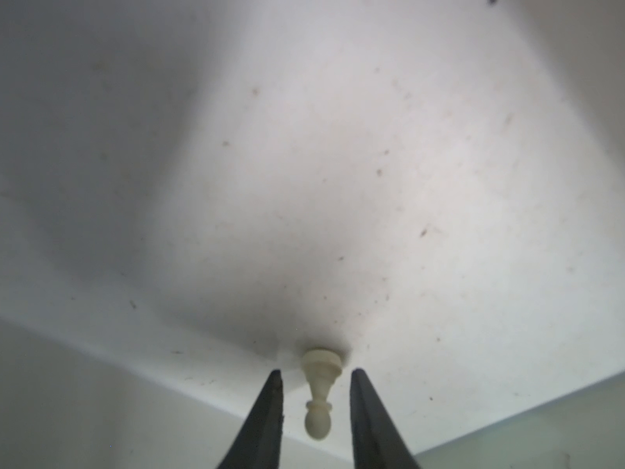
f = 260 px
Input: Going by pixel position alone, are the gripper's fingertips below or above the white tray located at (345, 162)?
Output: below
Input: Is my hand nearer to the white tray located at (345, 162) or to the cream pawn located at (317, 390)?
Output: cream pawn
